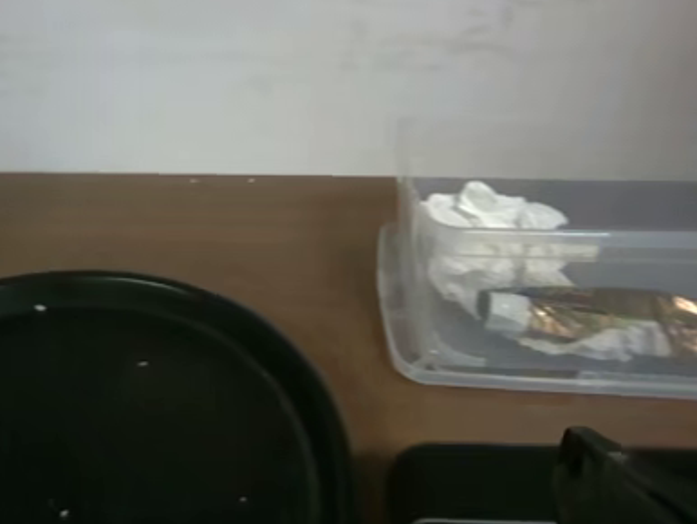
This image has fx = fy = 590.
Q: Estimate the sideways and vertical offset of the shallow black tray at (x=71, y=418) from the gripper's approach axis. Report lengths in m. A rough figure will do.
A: Aligning the claw with the shallow black tray at (x=71, y=418) in the gripper's own frame takes 0.11 m to the left and 0.16 m down.
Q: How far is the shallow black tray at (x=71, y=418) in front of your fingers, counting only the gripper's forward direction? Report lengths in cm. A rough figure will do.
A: The axial distance from the jaws to the shallow black tray at (x=71, y=418) is 18 cm.
